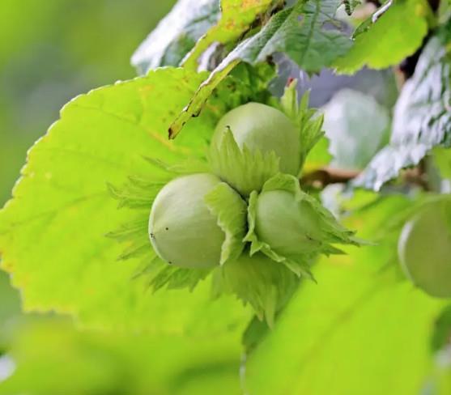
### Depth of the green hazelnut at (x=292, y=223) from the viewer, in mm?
240

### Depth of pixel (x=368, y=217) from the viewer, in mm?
327

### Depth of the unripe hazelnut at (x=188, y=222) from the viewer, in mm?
242

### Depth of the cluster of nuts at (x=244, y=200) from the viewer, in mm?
251

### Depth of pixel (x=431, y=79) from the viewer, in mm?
289

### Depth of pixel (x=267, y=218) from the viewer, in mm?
243

